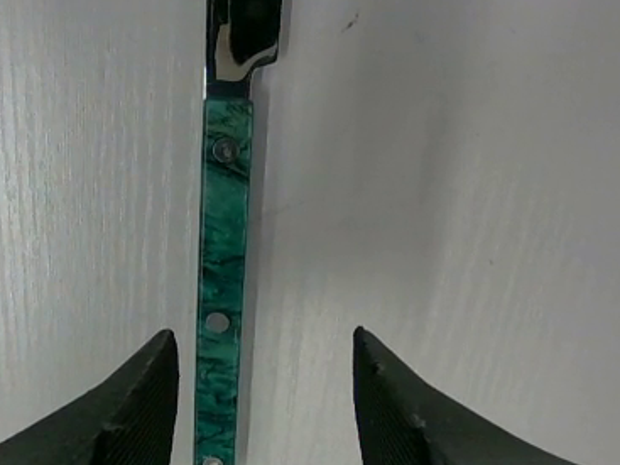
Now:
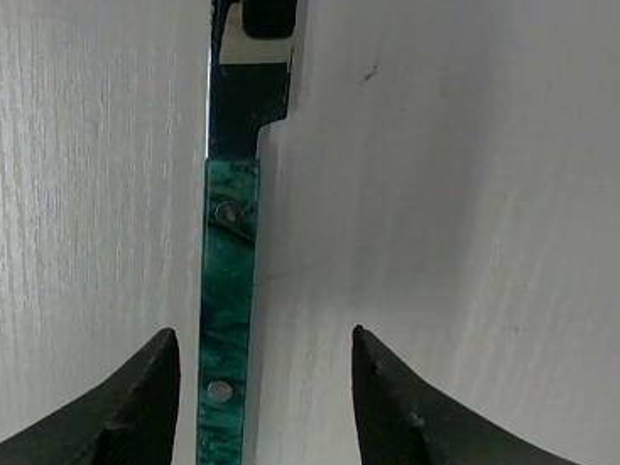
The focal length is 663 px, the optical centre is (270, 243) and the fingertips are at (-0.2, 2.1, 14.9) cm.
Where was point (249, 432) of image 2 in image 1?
[244, 364]
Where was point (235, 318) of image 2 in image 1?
[231, 251]
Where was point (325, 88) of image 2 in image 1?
[311, 35]
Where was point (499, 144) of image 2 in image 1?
[471, 87]
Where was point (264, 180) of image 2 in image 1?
[257, 121]
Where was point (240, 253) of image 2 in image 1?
[236, 188]
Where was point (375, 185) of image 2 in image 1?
[358, 127]
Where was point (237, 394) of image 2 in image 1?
[233, 326]
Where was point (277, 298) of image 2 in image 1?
[269, 235]
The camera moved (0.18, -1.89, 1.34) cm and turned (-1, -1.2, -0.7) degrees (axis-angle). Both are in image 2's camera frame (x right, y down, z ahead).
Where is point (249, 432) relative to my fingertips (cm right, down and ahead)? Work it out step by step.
In image 1: (244, 364)
Lens distortion: small
With the camera's turn undone = (244, 364) rotated by (1, 1.2, 0.7) degrees = (257, 352)
Disparity in y = 352 - 432 = -80 px
Pixels from centre = 352 - 243 = 109 px
Depth = (focal length * move down - pixels from centre * move ahead) / disparity = (663 * (-1.89) - 109 * 1.34) / (-80) = (-1253.07 - 146.06) / (-80) = -1399.13 / (-80) = 17.5 cm
Right of the camera = (x - centre x) * depth / focal length = (249 - 270) * 17.5 / 663 = -0.6 cm
Down from the camera = (y - centre y) * depth / focal length = (432 - 243) * 17.5 / 663 = 5.0 cm
From the fingertips = (right, down, depth) - fingertips = (-0.6, 5.0, 17.5) - (-0.2, 2.1, 14.9) = (-0.4, 2.9, 2.6) cm
Would the fingertips close on that exact spot? no
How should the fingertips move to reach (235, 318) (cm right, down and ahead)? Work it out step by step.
In image 1: (231, 251)
Lens distortion: small
With the camera's turn undone = (231, 251) rotated by (1, 1.2, 0.7) degrees = (245, 239)
Disparity in y = 239 - 318 = -79 px
Pixels from centre = 239 - 243 = -4 px
Depth = (focal length * move down - pixels from centre * move ahead) / disparity = (663 * (-1.89) - (-4) * 1.34) / (-79) = (-1253.07 - (-5.36)) / (-79) = -1247.71 / (-79) = 15.8 cm
Right of the camera = (x - centre x) * depth / focal length = (235 - 270) * 15.8 / 663 = -0.8 cm
Down from the camera = (y - centre y) * depth / focal length = (318 - 243) * 15.8 / 663 = 1.8 cm
From the fingertips = (right, down, depth) - fingertips = (-0.8, 1.8, 15.8) - (-0.2, 2.1, 14.9) = (-0.6, -0.3, 0.9) cm
Would the fingertips close on that exact spot? maybe
